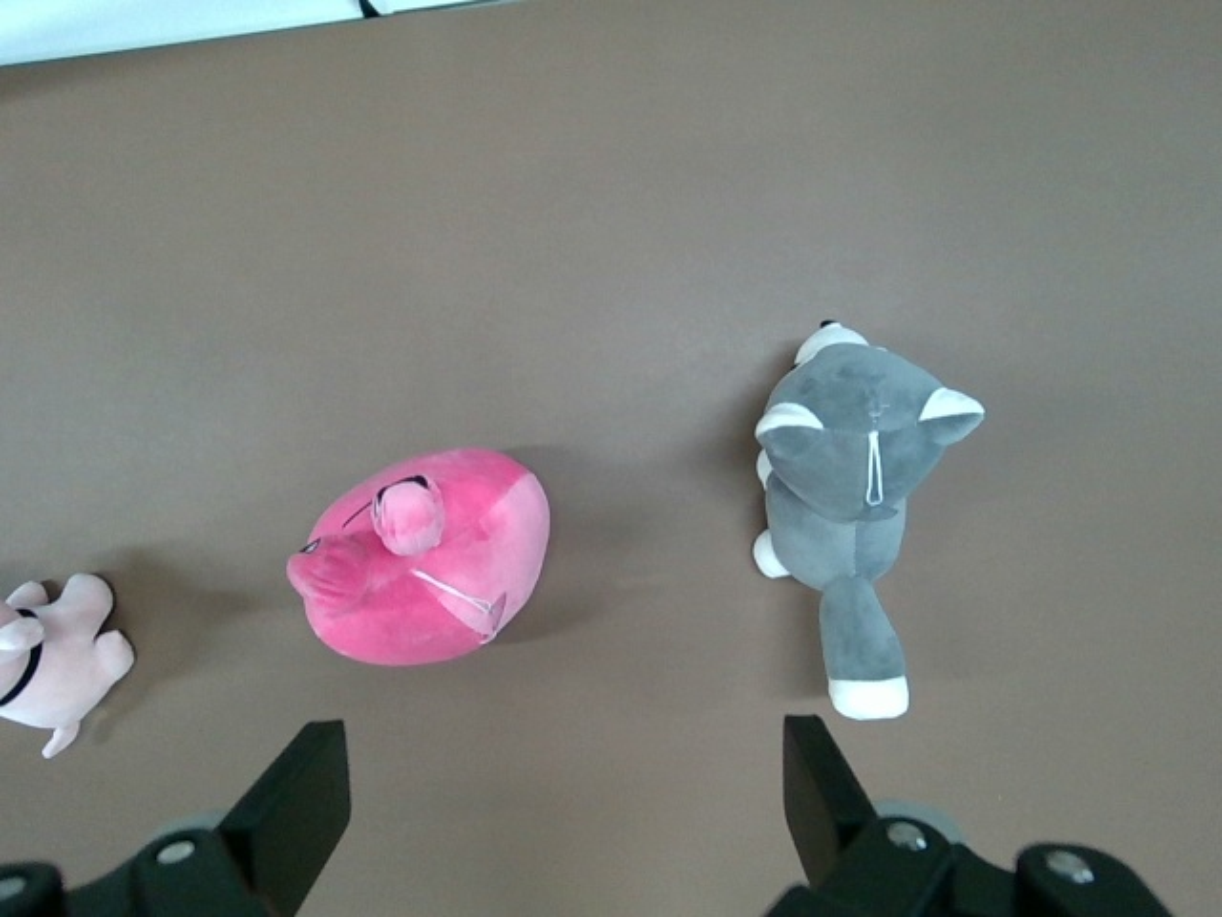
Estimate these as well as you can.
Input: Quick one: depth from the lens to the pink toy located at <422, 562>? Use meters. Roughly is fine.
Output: 0.47 meters.
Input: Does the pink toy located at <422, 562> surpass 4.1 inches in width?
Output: Yep.
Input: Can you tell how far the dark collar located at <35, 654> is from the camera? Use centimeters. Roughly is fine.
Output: 56 centimeters.
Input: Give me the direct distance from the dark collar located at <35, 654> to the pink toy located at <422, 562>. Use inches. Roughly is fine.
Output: 14 inches.
